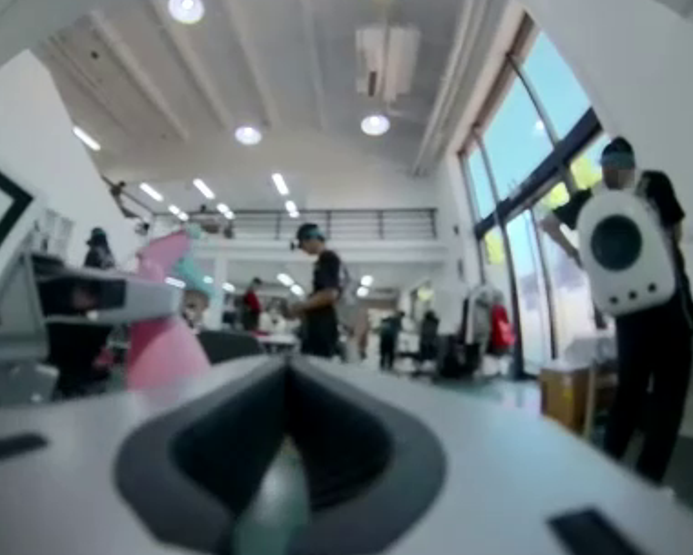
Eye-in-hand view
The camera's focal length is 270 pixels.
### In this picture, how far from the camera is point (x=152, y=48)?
approximately 3.31 meters

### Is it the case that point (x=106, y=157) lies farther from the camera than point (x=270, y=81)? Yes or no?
yes

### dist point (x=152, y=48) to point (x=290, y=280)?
approximately 6.14 meters

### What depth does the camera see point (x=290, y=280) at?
approximately 6.63 meters

